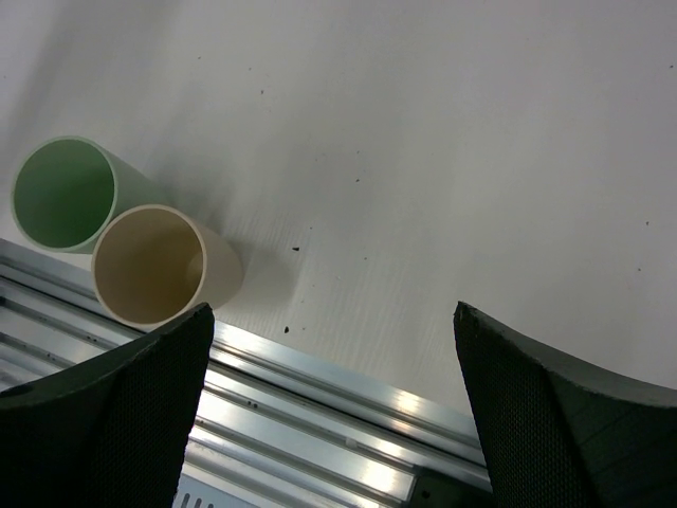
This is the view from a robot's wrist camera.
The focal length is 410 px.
Operator: Relative to the larger mint-green cup at <71, 187>, is a rightward gripper move in the camera view a move away from or toward it?
Robot: away from
Operator: In the camera view, which side of the beige cup at <159, 264>, left or right, faces away from the gripper?
Robot: left
